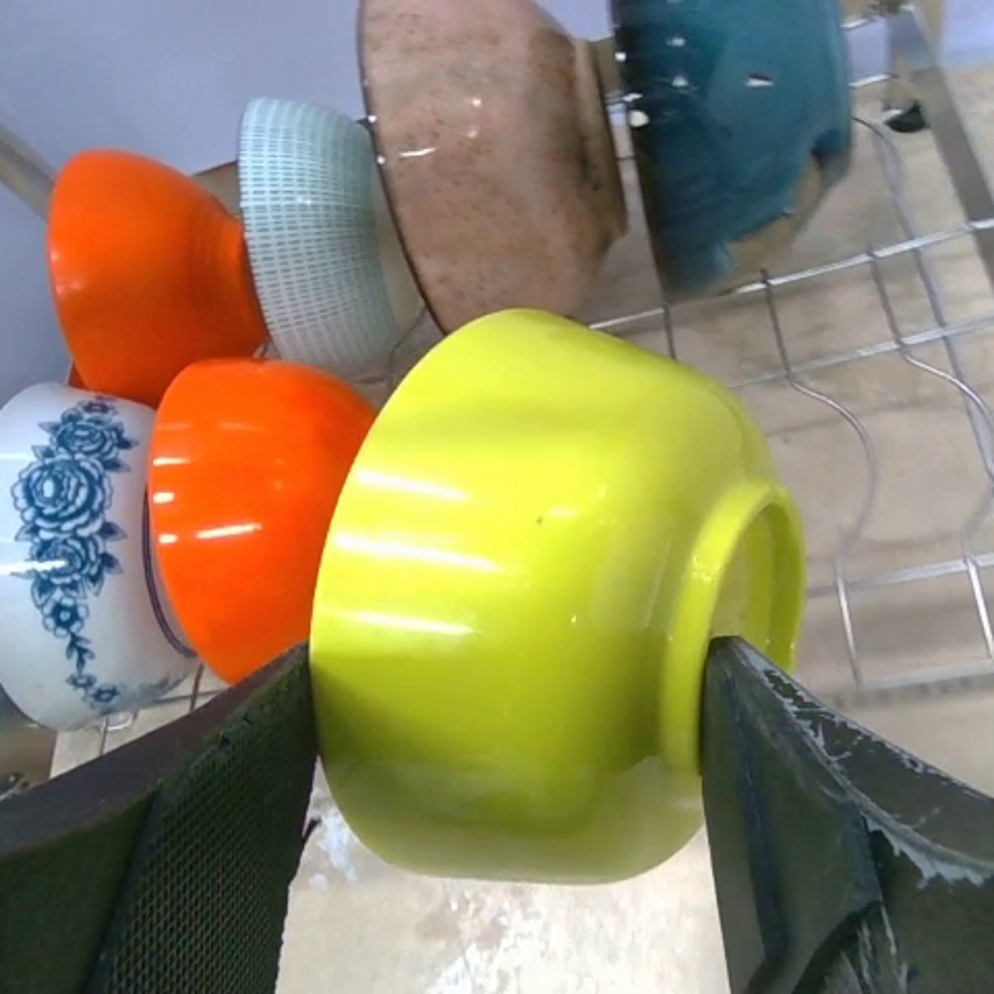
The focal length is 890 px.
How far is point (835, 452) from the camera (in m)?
0.34
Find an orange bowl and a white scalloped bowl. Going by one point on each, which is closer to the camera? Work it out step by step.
Orange bowl: pixel (264, 419), depth ≈ 25.8 cm
White scalloped bowl: pixel (336, 288), depth ≈ 31.1 cm
Compare the depths: 25.8 < 31.1
Closer to the camera: orange bowl
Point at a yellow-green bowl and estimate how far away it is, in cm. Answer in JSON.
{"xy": [568, 537], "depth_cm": 12.6}
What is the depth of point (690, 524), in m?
0.14
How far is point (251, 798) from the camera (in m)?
0.11
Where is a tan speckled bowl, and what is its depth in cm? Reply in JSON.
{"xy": [483, 88], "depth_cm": 26.0}
